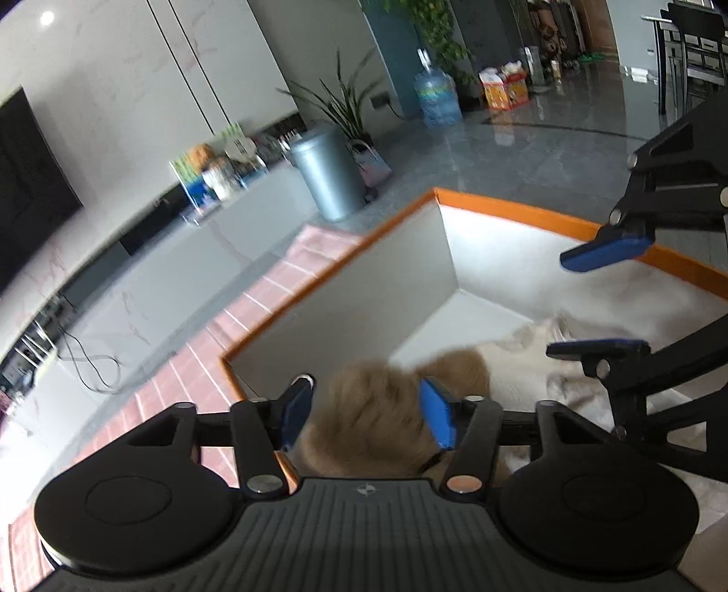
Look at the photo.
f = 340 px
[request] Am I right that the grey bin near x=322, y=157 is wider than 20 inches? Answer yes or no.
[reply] No
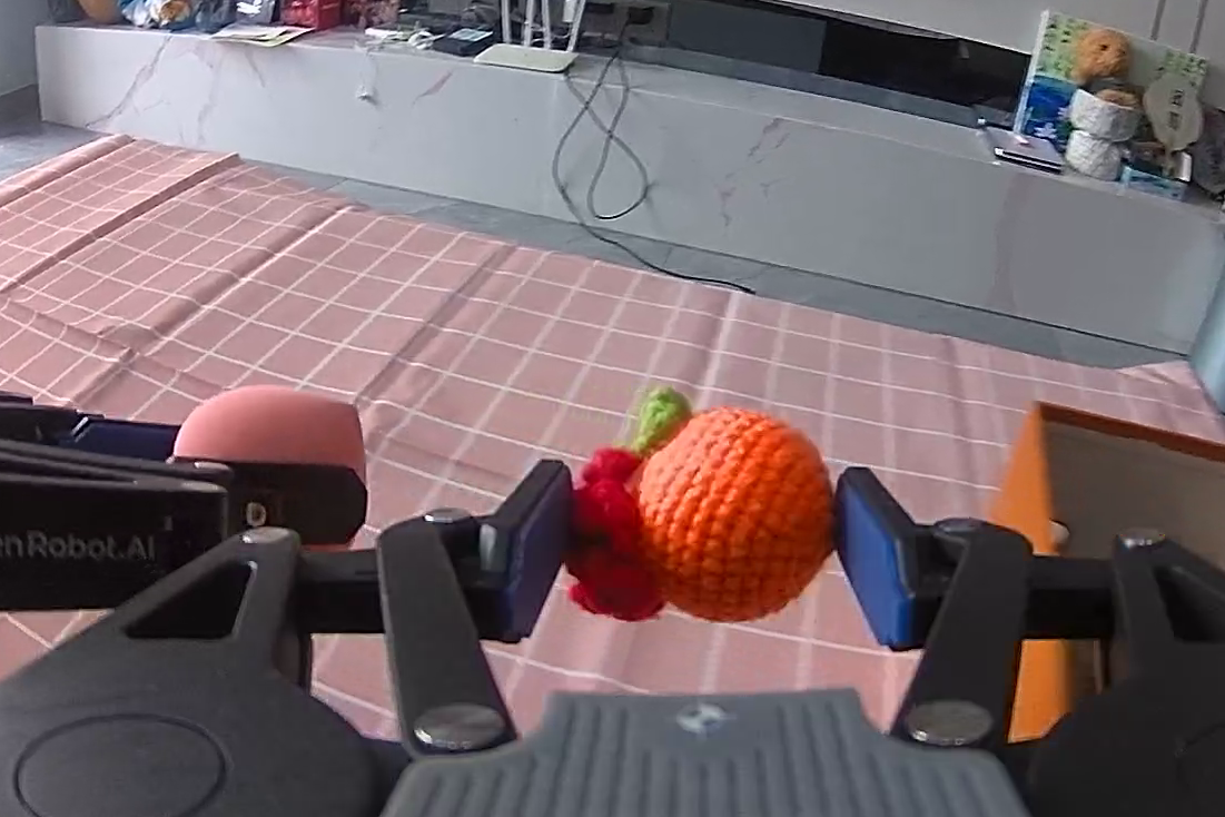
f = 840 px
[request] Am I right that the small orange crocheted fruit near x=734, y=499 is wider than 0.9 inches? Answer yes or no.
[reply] Yes
